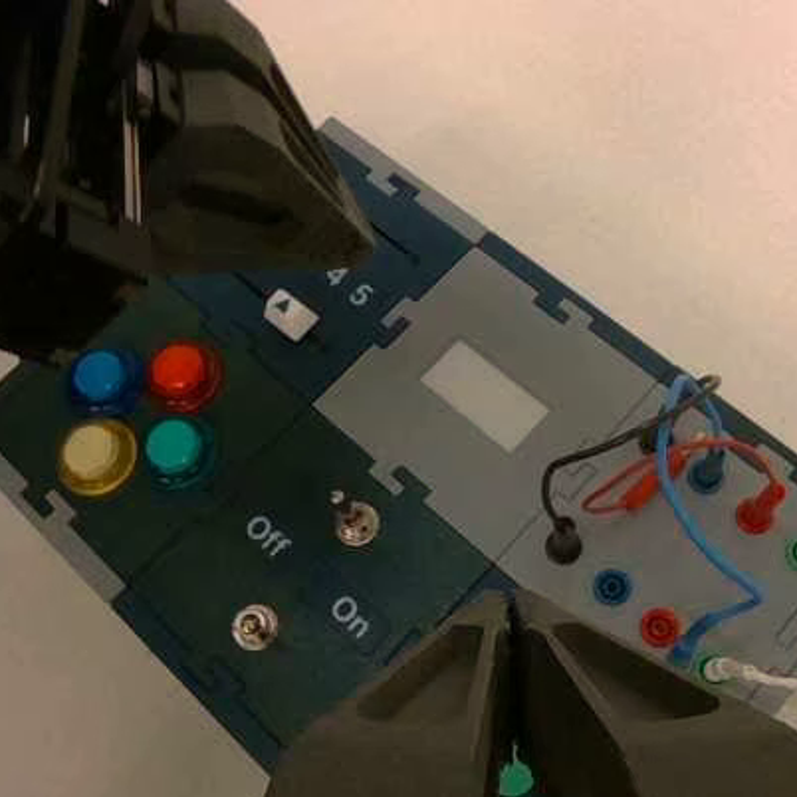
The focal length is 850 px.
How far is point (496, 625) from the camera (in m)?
0.122
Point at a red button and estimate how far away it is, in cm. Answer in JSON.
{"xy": [185, 375], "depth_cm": 33.7}
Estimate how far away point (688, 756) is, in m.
0.080
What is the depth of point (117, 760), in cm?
37.9
